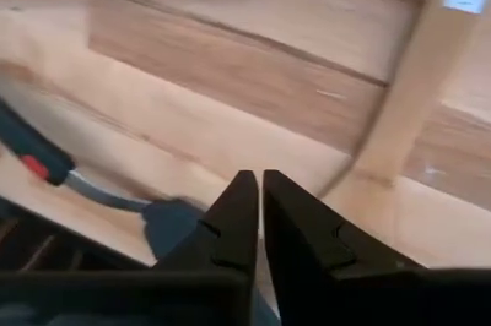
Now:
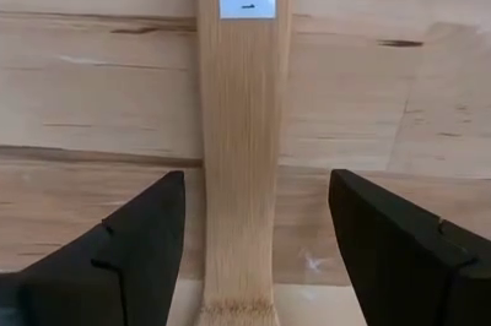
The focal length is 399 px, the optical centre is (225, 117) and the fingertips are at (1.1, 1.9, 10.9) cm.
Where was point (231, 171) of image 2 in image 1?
[406, 96]
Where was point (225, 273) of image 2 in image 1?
[374, 156]
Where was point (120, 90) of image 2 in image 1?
[355, 27]
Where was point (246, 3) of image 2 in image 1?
[464, 0]
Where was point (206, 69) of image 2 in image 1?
[420, 33]
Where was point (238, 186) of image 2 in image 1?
[407, 106]
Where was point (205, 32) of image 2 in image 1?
[429, 11]
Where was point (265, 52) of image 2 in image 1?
[462, 33]
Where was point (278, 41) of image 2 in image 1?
[474, 28]
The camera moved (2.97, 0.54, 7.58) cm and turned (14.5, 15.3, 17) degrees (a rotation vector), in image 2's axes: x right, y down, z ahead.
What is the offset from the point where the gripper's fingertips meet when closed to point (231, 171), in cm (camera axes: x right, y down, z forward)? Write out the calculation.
Match in image 1: (406, 96)
Lens distortion: small
Without the rotation = (406, 96) rotated by (-14.5, -15.3, -17) degrees = (292, 161)
Parallax in x = 292 − 231 = 61 px
Pixels from centre = 292 − 225 = 67 px
Depth = (focal length × move right − pixels from centre × move ahead) / parallax = (399 × 2.97 − 67 × 7.58) / 61 = (1185.03 − 507.86) / 61 = 677.17 / 61 = 11.1 cm
Right of the camera = (x − centre x) × depth / focal length = (231 − 225) × 11.1 / 399 = 0.2 cm
Down from the camera = (y − centre y) × depth / focal length = (171 − 117) × 11.1 / 399 = 1.5 cm
From the fingertips = (right, down, depth) − fingertips = (0.2, 1.5, 11.1) − (1.1, 1.9, 10.9) = (-0.9, -0.4, 0.2) cm
Would closing now pinch that exact spot? yes
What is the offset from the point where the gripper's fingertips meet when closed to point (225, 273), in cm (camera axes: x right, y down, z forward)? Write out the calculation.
Match in image 1: (374, 156)
Lens distortion: small
Without the rotation = (374, 156) rotated by (-14.5, -15.3, -17) degrees = (285, 226)
Parallax in x = 285 − 225 = 60 px
Pixels from centre = 285 − 225 = 60 px
Depth = (focal length × move right − pixels from centre × move ahead) / parallax = (399 × 2.97 − 60 × 7.58) / 60 = (1185.03 − 454.8) / 60 = 730.23 / 60 = 12.2 cm
Right of the camera = (x − centre x) × depth / focal length = (225 − 225) × 12.2 / 399 = 0.0 cm
Down from the camera = (y − centre y) × depth / focal length = (273 − 117) × 12.2 / 399 = 4.8 cm
From the fingertips = (right, down, depth) − fingertips = (0.0, 4.8, 12.2) − (1.1, 1.9, 10.9) = (-1.1, 2.9, 1.3) cm
Would closing now pinch that exact spot? no
